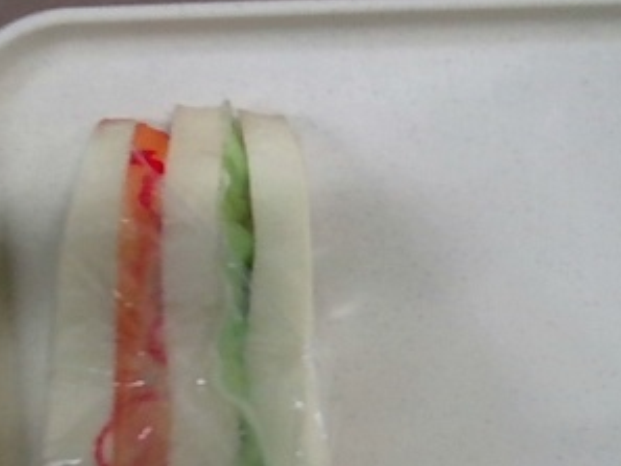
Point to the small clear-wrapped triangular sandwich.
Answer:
(178,446)

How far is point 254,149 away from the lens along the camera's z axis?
16.8 centimetres

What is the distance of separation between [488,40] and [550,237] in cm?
4.9

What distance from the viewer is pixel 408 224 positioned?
197mm

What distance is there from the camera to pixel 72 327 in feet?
0.484

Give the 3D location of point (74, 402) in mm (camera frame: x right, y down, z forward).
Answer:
(-43, 31, 143)

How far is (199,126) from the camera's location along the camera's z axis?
0.559ft

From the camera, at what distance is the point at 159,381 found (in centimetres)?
14.2

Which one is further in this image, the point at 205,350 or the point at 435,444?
the point at 435,444

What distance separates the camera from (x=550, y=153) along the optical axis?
0.644 feet

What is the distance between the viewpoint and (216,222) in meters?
0.152

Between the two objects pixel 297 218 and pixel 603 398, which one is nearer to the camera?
pixel 297 218

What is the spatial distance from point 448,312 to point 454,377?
0.054ft

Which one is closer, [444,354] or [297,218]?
[297,218]

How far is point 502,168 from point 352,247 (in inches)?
1.59

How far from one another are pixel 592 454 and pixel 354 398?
2.45 inches

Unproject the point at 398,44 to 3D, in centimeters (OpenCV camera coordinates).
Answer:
(2.0, -4.4, 19.3)

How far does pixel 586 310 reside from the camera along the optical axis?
0.201 metres
